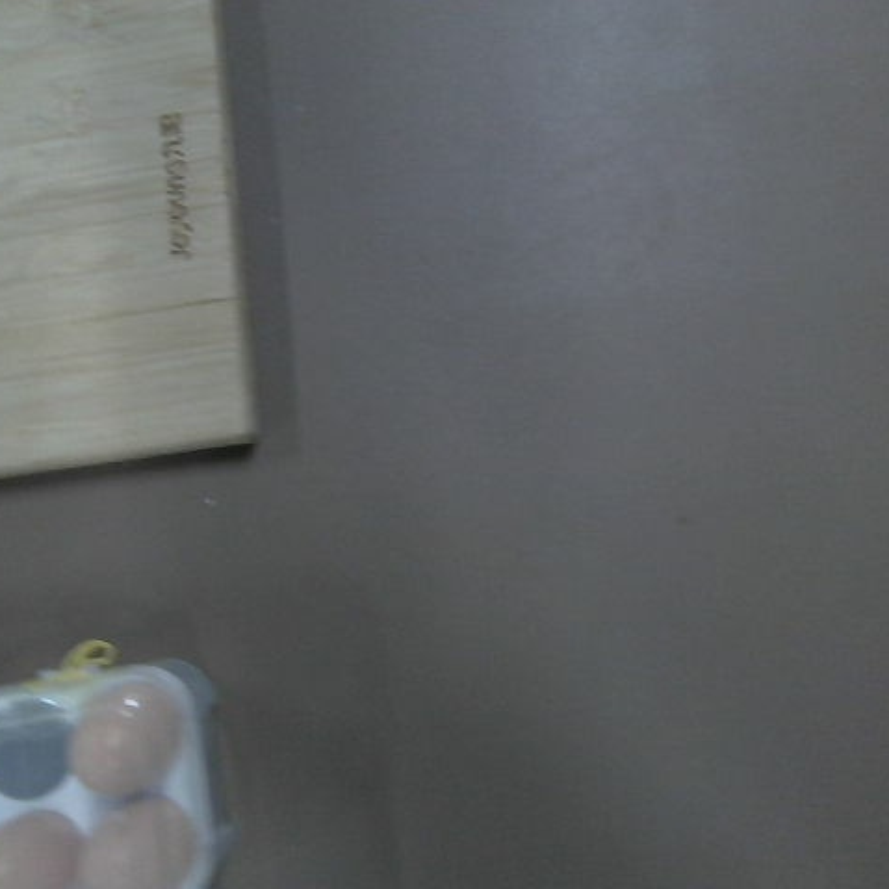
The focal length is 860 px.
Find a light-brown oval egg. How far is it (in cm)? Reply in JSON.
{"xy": [125, 745], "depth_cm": 27.1}
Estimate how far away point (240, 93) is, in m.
0.41
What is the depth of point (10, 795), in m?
0.27
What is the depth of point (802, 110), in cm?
39.1
